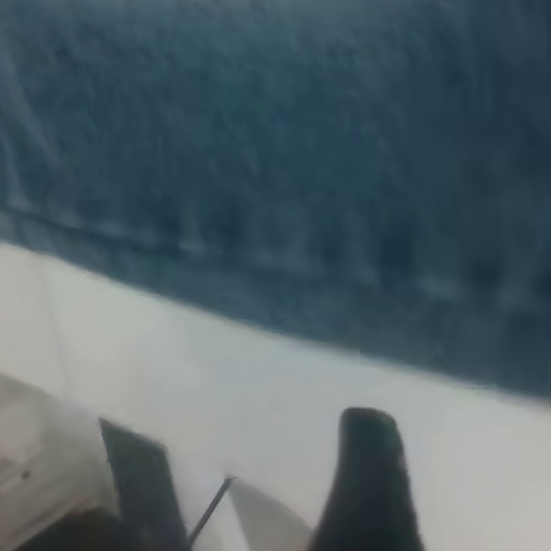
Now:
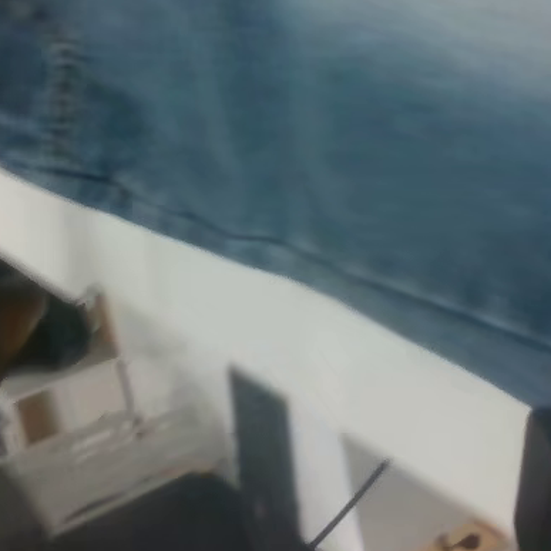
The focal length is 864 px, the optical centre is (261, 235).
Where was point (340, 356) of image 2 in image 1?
[107, 346]
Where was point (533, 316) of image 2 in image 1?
[239, 260]
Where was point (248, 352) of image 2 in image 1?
[30, 363]
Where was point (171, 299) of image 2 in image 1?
out of view
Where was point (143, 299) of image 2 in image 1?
out of view
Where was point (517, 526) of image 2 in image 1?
on the gripper
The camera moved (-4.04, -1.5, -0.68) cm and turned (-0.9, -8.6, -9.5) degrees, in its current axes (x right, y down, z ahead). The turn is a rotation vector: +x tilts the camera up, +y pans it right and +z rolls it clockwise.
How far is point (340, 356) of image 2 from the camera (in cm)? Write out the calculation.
Match in image 1: (107, 346)
Lens distortion: small
Without the rotation = (107, 346) rotated by (0.9, 8.6, 9.5) degrees = (223, 315)
Parallax in x = 223 − 340 = -117 px
Pixels from centre = 223 − 261 = -38 px
Depth = (focal length × move right − pixels from centre × move ahead) / parallax = (864 × (-4.04) − (-38) × (-0.68)) / (-117) = (-3490.56 − 25.84) / (-117) = -3516.4 / (-117) = 30.1 cm
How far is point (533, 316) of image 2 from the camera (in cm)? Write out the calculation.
Match in image 1: (239, 260)
Lens distortion: small
Without the rotation = (239, 260) rotated by (0.9, 8.6, 9.5) degrees = (366, 253)
Parallax in x = 366 − 533 = -167 px
Pixels from centre = 366 − 261 = 105 px
Depth = (focal length × move right − pixels from centre × move ahead) / parallax = (864 × (-4.04) − 105 × (-0.68)) / (-167) = (-3490.56 − (-71.4)) / (-167) = -3419.16 / (-167) = 20.5 cm
